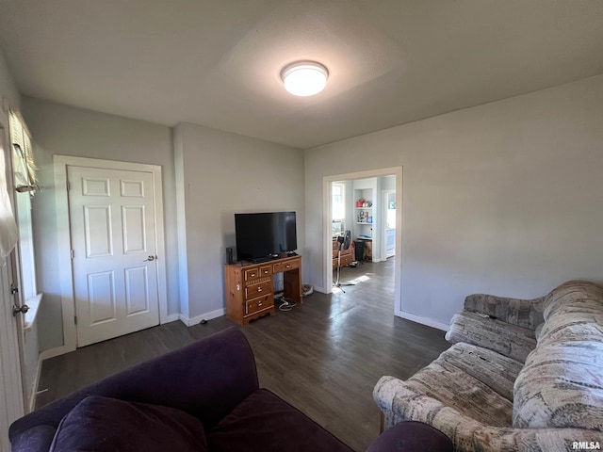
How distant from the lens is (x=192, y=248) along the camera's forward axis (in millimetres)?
3305

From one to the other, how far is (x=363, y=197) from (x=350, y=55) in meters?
6.19

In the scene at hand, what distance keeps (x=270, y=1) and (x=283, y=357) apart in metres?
2.88

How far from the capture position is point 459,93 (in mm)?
2412

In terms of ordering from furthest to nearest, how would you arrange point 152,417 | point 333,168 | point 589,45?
point 333,168
point 589,45
point 152,417

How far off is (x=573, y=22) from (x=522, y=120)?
113 centimetres

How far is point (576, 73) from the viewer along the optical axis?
2070 mm

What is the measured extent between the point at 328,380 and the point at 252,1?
2804 mm

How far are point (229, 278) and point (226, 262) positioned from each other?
0.25 metres

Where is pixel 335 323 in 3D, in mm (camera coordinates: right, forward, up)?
(465, 3354, -1318)

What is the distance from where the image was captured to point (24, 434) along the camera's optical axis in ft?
2.90

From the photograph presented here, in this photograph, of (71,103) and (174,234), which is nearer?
(71,103)

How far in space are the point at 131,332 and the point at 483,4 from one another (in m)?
4.38

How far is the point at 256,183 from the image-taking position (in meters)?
3.98

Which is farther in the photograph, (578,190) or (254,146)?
(254,146)

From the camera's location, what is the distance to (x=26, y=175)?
1.97 m

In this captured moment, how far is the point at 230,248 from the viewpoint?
3611 millimetres

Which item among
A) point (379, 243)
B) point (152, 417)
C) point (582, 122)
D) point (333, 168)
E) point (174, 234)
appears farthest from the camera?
point (379, 243)

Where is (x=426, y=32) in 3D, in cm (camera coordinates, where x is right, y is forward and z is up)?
(78, 156, 121)

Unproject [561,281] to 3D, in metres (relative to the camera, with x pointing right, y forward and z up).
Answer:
(2.43, 2.32, -0.52)

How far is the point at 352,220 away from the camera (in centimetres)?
762

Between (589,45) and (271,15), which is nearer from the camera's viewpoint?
(271,15)

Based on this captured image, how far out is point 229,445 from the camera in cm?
118
